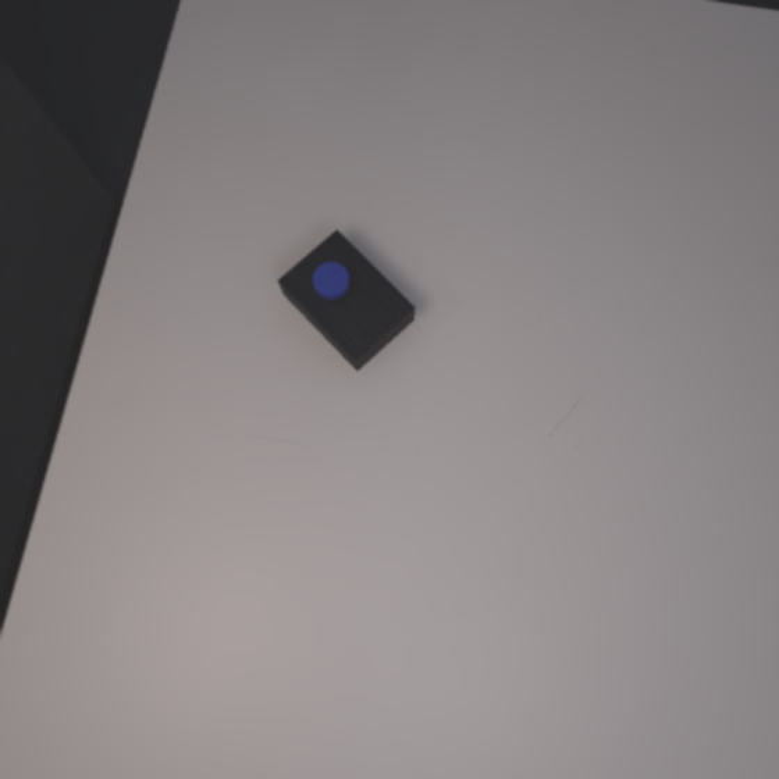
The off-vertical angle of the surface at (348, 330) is 90 degrees.
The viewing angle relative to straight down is 13 degrees.
